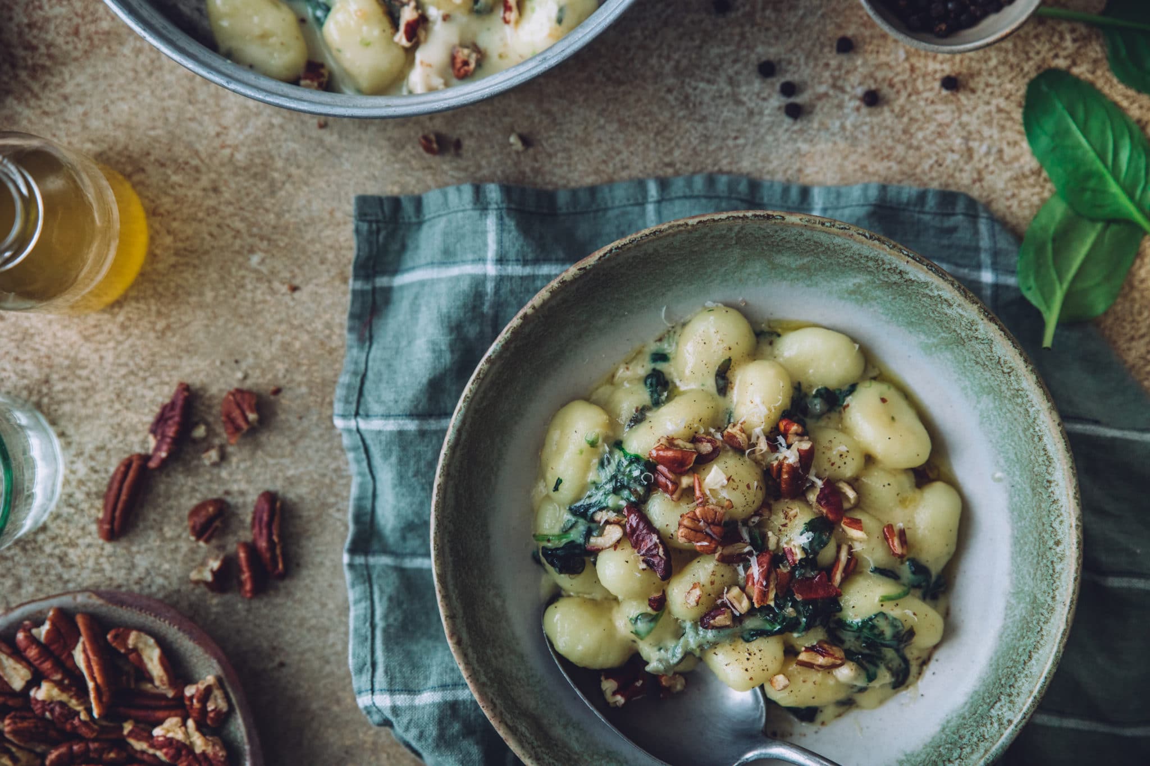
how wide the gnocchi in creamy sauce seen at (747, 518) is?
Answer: ~12.0 centimeters.
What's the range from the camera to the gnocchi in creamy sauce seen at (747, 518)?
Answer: ~32.0 centimeters.
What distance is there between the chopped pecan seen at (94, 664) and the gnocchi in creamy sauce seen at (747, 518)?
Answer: ~21.5 centimeters.
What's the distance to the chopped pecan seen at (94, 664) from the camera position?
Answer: ~36.3 centimeters.
